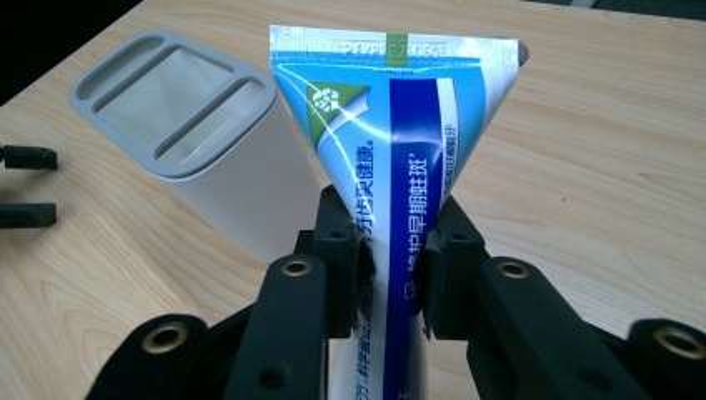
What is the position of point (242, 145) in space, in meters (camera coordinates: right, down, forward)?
(-0.052, -0.026, 0.173)

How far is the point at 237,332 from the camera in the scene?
6.9 centimetres

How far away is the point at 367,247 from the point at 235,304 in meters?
0.19

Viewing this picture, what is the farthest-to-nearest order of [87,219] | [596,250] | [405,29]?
[405,29] → [87,219] → [596,250]

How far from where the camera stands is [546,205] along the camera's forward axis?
23.9 cm

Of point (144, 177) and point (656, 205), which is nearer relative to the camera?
point (656, 205)

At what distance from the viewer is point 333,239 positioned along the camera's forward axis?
0.257ft

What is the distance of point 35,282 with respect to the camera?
298 mm

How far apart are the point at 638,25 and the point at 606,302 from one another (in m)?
0.26

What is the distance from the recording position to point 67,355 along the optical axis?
10.04 inches

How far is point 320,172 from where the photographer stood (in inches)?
11.84

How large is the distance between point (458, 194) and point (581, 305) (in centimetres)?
10.0

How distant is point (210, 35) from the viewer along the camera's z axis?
0.45 metres

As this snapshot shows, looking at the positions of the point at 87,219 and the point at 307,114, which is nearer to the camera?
the point at 307,114

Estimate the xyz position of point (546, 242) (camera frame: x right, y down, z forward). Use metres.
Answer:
(0.123, 0.026, 0.226)

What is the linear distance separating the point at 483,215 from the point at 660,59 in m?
0.20

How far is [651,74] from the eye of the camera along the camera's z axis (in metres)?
0.28

